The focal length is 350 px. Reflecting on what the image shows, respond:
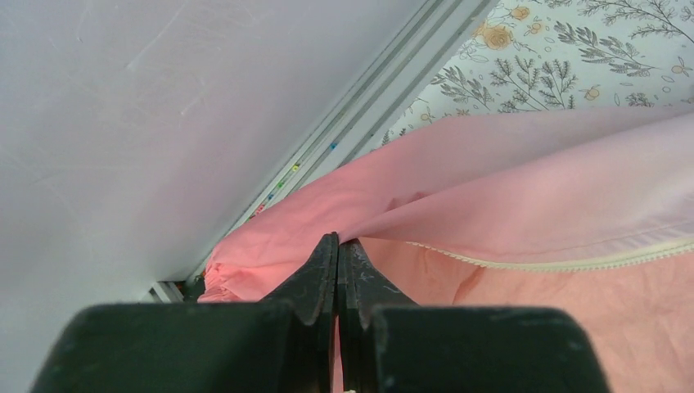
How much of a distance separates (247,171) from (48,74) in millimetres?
233

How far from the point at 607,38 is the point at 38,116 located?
52.1cm

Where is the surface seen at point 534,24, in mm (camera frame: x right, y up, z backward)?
(210, 199, -395)

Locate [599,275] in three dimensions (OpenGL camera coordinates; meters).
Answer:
(0.205, -0.061, -0.284)

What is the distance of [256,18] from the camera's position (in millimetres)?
319

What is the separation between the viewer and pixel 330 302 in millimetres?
80

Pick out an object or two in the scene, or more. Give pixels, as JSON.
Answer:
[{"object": "white zipper tape", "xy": [573, 262]}]

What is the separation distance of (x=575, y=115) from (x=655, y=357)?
0.200m

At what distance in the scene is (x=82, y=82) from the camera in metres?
0.253

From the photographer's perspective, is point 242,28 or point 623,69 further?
point 623,69

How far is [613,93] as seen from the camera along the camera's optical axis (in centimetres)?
35.2

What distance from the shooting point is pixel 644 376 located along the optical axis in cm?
26.1

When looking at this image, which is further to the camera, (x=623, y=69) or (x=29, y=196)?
(x=623, y=69)

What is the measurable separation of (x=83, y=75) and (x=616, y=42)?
491 mm

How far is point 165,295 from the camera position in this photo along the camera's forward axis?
0.464 meters

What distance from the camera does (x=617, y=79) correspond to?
0.355 m

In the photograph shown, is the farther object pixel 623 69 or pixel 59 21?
pixel 623 69

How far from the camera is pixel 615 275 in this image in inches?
11.00
